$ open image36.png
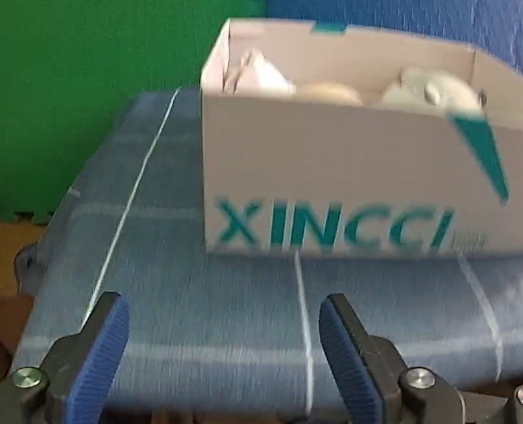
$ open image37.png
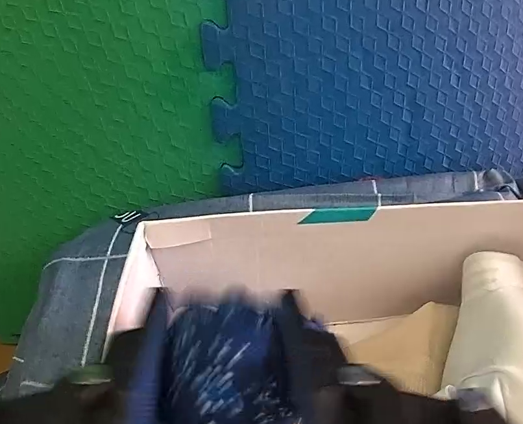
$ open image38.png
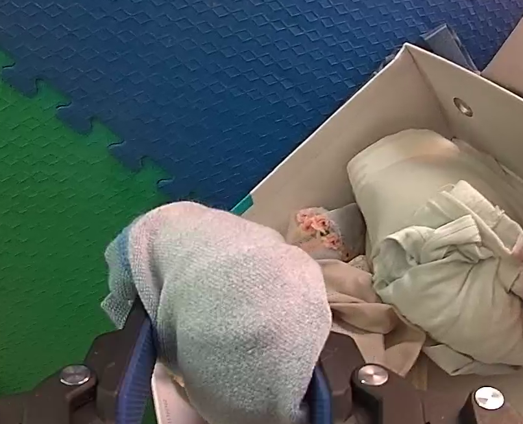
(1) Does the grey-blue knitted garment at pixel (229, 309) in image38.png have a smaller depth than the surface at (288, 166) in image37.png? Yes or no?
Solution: Yes.
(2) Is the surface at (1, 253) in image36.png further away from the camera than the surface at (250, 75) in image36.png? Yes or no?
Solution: Yes.
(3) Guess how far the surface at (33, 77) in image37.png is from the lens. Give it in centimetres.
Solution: 29.9
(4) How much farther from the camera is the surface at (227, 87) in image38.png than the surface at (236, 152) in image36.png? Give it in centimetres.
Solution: 21.2
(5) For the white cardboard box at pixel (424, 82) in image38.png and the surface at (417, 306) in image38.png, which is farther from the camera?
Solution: white cardboard box at pixel (424, 82) in image38.png
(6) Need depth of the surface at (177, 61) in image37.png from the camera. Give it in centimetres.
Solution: 31.6
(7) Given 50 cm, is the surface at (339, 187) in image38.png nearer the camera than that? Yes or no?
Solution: Yes.
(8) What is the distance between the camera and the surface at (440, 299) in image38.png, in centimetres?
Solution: 19.8
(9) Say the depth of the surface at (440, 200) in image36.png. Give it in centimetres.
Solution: 24.0
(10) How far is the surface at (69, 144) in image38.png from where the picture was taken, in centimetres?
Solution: 39.1
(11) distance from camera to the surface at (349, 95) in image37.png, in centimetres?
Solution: 35.3
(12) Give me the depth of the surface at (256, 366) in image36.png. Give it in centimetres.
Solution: 19.8
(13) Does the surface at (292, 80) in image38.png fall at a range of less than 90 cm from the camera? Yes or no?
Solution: Yes.
